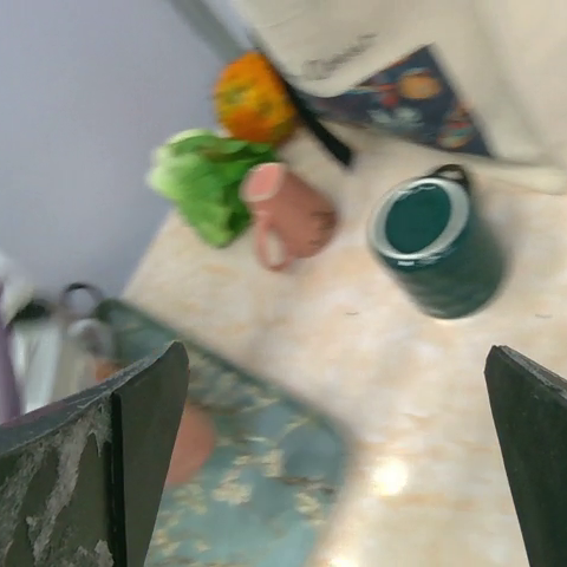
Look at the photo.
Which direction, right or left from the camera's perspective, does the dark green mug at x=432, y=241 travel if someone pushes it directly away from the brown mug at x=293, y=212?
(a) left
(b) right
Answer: (b)
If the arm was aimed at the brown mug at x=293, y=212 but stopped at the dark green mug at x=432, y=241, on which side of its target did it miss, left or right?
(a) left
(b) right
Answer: (b)
